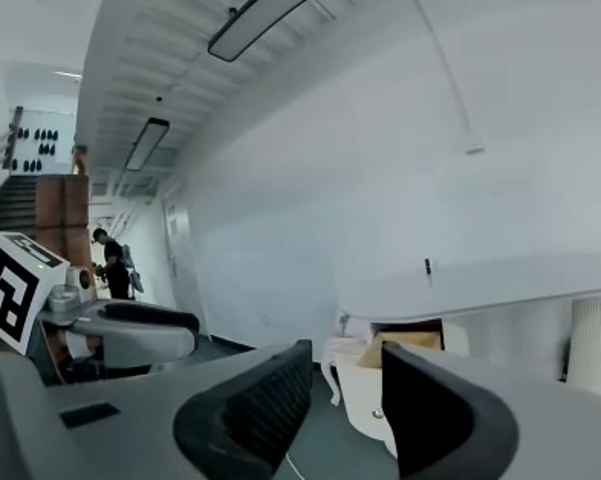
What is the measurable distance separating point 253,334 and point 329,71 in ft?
7.326

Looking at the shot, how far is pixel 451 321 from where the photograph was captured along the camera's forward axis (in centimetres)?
61.5

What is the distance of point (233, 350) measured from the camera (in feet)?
7.619

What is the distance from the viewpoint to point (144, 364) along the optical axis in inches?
6.36

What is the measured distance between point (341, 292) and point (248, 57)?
6.533ft

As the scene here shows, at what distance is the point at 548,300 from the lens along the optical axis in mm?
375

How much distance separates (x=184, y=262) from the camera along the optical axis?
298.7 cm

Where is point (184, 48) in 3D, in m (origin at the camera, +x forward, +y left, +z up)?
(1.395, 0.954, 1.433)

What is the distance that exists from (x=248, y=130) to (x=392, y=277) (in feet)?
5.499

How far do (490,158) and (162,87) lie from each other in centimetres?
257.9

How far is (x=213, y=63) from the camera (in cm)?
162.2

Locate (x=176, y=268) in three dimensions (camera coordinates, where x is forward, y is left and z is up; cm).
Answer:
(321.2, 178.5, -41.1)

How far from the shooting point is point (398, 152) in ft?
3.584

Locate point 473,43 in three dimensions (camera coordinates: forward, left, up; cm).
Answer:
(73.9, -84.6, 102.3)

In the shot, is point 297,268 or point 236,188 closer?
point 297,268

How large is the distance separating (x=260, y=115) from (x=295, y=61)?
1.701 ft

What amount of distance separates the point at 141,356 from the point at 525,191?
126.8cm

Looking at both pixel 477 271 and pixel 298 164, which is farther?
pixel 298 164

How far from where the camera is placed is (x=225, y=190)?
7.134ft

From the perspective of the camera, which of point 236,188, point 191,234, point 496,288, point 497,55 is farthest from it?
point 191,234

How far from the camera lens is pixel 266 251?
183.4cm

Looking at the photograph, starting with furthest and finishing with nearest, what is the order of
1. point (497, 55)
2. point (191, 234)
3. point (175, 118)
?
point (191, 234) → point (175, 118) → point (497, 55)

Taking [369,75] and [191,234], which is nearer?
[369,75]
